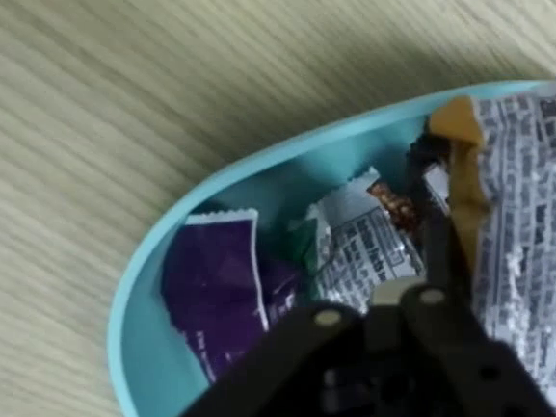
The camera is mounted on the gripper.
<question>If you stretched a string from the table @ [170, 38] straight to the wrapper @ [554, 258], how long would it be?
(A) 12.4 centimetres
(B) 59.8 centimetres
(C) 27.3 centimetres</question>
<answer>A</answer>
<question>Could you estimate how far the spot at [14, 187] is from the camera?
(A) 15.3 centimetres
(B) 10.6 centimetres
(C) 7.4 centimetres
(D) 21.9 centimetres</question>
<answer>D</answer>
<question>Which one is farther, camera-wise: the table @ [170, 38] or the wrapper @ [554, 258]?
(A) the table
(B) the wrapper</question>
<answer>A</answer>
<question>Quick one: depth of the spot at [478, 194]?
(A) 42.4 centimetres
(B) 7.4 centimetres
(C) 13.2 centimetres
(D) 23.7 centimetres</question>
<answer>C</answer>
